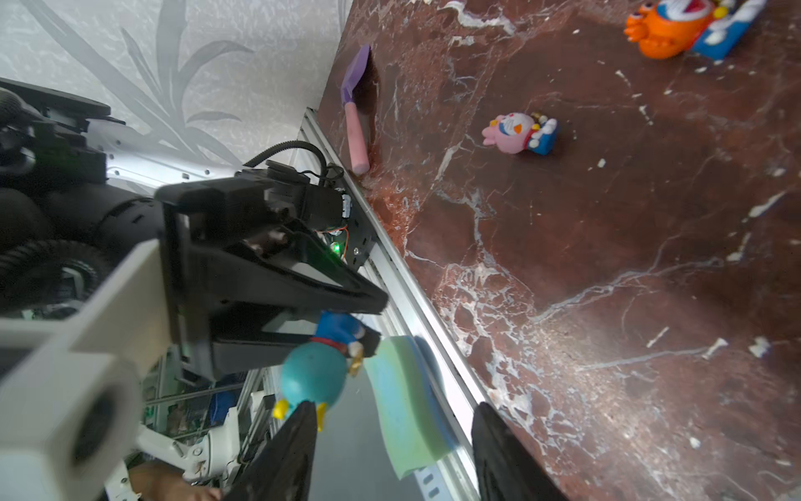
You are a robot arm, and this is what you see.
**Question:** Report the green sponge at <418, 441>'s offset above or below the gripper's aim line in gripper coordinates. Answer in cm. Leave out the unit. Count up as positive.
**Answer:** -16.3

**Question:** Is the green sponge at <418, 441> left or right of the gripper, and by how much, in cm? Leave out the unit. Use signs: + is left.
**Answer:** -2.7

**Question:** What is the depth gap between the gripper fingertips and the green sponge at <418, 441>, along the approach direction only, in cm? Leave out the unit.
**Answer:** 9.0

